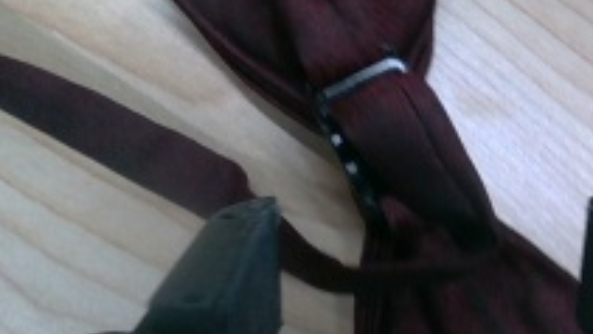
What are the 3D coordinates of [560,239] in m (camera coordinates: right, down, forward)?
(0.061, 0.017, 0.133)

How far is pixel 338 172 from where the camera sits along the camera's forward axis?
134 millimetres

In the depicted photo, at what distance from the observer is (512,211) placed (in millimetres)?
134

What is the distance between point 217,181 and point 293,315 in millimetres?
34

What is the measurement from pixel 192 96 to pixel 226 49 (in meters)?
0.017

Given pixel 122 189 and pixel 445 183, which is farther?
pixel 122 189

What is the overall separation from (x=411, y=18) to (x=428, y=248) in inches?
1.80

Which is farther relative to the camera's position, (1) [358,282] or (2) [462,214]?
(1) [358,282]

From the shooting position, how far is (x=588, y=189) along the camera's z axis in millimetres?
133

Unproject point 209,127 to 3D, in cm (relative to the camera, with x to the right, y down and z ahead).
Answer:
(-1.8, -0.8, 13.5)

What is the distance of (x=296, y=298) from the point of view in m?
0.134

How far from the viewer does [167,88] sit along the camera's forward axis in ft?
0.444

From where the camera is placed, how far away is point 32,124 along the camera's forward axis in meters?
0.134

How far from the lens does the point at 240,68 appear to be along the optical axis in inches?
4.92

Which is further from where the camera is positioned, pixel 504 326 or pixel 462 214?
pixel 504 326

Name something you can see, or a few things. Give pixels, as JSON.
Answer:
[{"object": "bow tie", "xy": [394, 158]}]

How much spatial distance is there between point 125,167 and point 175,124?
0.014m

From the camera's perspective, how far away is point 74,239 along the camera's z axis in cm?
13.5
